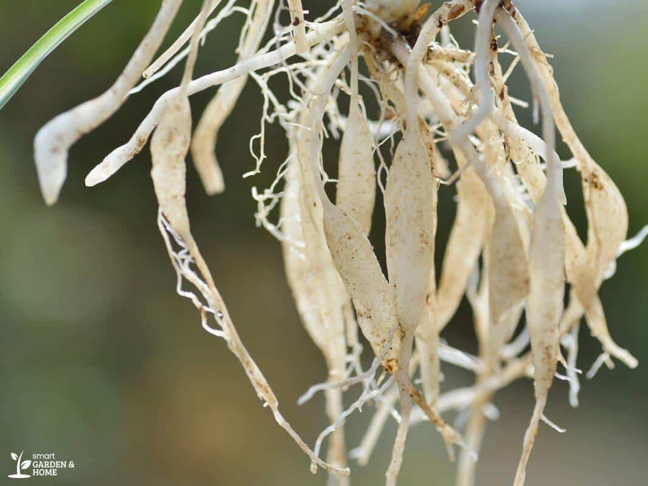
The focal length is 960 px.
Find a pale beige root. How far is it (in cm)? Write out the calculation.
Location: (409, 237)
Edge pixels: (391, 485), (442, 7)
Size in the image = √((442 − 391)² + (485 − 7)²) = 481 px
True size ≈ 12.0 cm
Distance = focal length × true size ÷ size in the image = 960 × 12.0 ÷ 481 = 24.0 cm
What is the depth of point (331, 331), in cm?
28.0
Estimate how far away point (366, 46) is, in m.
0.26
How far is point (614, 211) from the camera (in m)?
0.26
